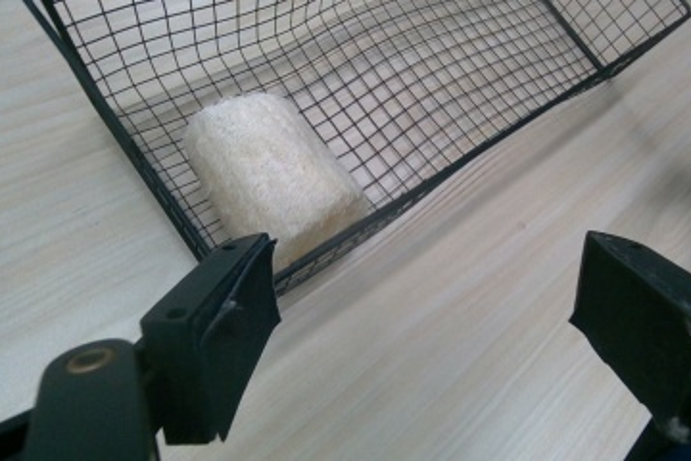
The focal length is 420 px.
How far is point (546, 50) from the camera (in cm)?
35.3
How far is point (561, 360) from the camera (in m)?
0.267
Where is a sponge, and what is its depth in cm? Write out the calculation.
Location: (267, 181)
Opposite edges: (213, 209), (318, 139)
Span in the image = √((318 - 213)² + (209 - 139)²) = 126 px
Physical span ≈ 5.7 cm
Depth = focal length × physical span / span in the image = 420 × 5.7 / 126 = 19.0 cm
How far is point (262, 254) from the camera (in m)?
0.086
